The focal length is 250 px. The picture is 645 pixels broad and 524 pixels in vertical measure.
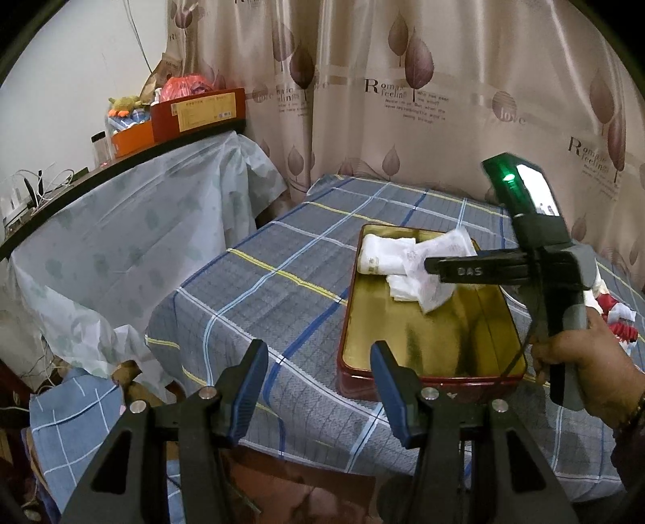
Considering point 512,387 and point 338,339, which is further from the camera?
point 338,339

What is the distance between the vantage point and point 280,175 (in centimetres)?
85.4

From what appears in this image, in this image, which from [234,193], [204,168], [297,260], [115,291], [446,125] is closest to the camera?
[297,260]

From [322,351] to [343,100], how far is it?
2.059 feet

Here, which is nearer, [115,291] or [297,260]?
[297,260]

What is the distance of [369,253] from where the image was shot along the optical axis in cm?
32.0

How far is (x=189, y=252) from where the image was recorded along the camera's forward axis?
2.435 ft

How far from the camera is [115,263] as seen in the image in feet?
1.75

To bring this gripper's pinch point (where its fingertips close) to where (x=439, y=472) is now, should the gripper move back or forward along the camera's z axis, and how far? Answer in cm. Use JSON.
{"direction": "back", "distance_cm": 8.9}

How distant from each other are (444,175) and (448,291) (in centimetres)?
41.7

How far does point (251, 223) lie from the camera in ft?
3.03

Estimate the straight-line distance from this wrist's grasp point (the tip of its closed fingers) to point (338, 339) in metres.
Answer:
0.13

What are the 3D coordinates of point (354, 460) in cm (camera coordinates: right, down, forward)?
(3.3, 16.4, 17.8)

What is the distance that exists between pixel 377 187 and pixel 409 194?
0.281 feet

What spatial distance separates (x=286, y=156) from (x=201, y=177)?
0.957ft

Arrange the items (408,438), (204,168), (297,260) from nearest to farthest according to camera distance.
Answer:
1. (408,438)
2. (297,260)
3. (204,168)

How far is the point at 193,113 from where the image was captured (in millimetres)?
576

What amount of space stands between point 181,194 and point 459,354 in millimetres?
800

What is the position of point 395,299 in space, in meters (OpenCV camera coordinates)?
(0.094, 0.025, 0.289)

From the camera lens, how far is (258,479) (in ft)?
1.78

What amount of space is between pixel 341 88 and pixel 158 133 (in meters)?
0.55

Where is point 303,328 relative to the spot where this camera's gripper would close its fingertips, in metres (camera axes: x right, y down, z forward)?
(-0.016, 0.020, 0.137)

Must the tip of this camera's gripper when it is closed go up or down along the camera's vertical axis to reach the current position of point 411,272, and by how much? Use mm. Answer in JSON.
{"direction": "up", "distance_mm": 42}

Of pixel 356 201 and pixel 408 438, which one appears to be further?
pixel 356 201

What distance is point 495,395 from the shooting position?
6.59 inches

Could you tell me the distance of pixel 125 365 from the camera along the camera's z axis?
0.39 metres

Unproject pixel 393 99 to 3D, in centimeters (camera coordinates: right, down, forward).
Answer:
(19.1, -45.3, 48.6)
